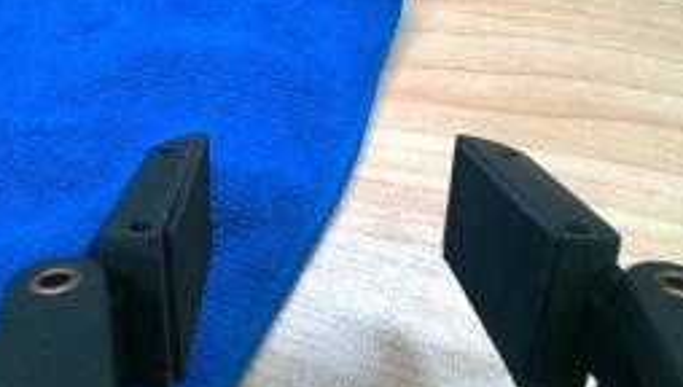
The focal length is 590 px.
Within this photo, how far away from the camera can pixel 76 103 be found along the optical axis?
155 millimetres

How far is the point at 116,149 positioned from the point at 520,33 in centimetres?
12.7

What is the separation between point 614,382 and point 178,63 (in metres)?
0.135

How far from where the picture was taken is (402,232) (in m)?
0.148

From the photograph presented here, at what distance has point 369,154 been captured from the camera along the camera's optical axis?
0.158m

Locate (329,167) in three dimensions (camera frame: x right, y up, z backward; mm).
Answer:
(-3, 7, -153)

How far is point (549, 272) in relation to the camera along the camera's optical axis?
0.246 ft

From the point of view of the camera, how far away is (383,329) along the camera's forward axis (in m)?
0.135

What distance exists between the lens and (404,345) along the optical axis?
13.4cm

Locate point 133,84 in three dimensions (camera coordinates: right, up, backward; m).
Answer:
(-0.059, 0.031, -0.160)

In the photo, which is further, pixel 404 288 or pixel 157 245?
pixel 404 288

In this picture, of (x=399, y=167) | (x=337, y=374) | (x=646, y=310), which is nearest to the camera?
(x=646, y=310)

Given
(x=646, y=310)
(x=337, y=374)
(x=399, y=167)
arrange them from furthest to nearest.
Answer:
(x=399, y=167)
(x=337, y=374)
(x=646, y=310)

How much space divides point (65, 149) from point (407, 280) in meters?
0.094

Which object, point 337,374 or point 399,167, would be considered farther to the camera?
point 399,167

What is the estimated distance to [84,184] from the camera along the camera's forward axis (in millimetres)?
144

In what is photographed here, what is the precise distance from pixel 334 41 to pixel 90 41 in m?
0.073

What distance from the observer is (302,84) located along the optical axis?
164 mm

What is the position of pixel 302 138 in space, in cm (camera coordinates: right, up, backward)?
(-1.1, 1.5, -15.7)

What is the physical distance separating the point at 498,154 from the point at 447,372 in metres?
0.058

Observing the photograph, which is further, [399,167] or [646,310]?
[399,167]

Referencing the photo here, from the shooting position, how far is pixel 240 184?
147 mm
